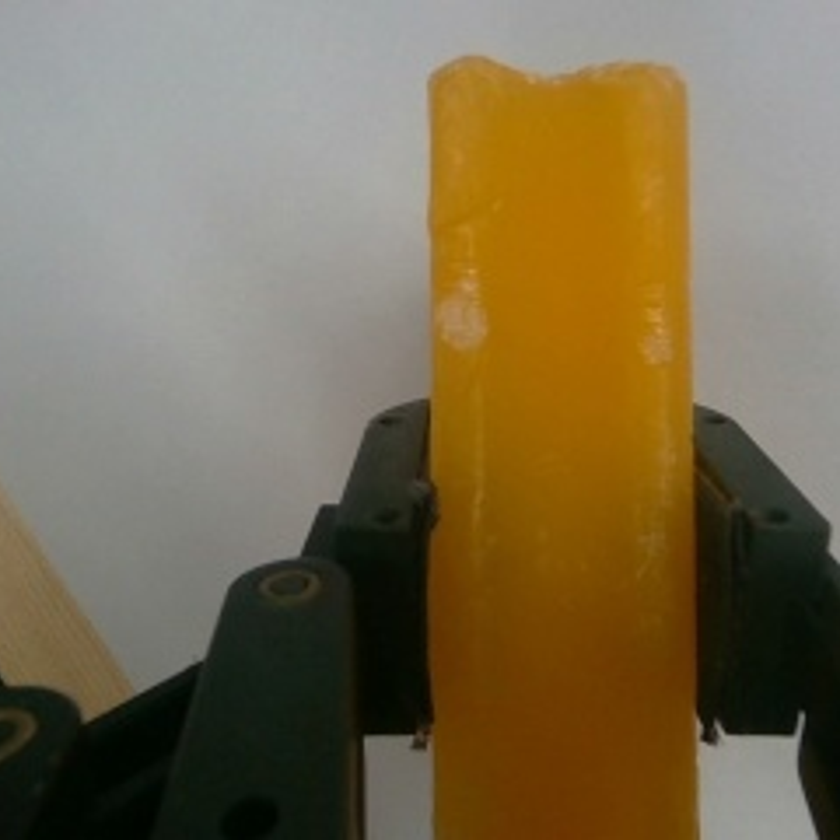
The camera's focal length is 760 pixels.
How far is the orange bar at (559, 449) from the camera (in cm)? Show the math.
Physical span ≈ 2.8 cm
Opposite edges: (432, 449), (691, 449)
Apparent span = 691 - 432 = 259 px
Distance from the camera = focal length × physical span / apparent span = 760 × 2.8 / 259 = 8.2 cm
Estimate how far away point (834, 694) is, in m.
0.071
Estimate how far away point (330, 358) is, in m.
0.175
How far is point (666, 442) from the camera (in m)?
0.082
